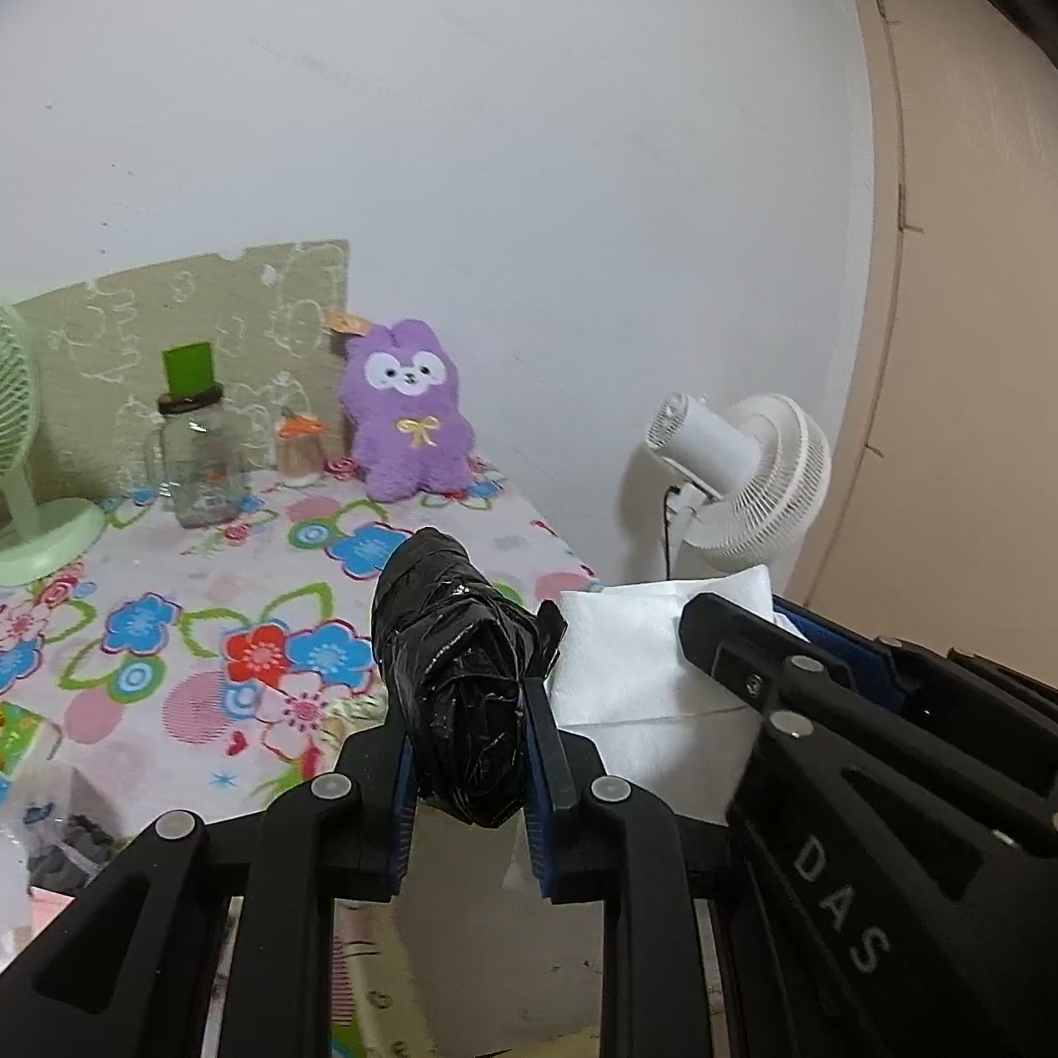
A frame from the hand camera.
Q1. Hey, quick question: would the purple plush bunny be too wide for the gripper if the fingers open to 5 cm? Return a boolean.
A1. true

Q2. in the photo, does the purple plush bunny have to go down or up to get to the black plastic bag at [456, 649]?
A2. down

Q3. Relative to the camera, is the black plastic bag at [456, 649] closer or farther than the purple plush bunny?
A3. closer

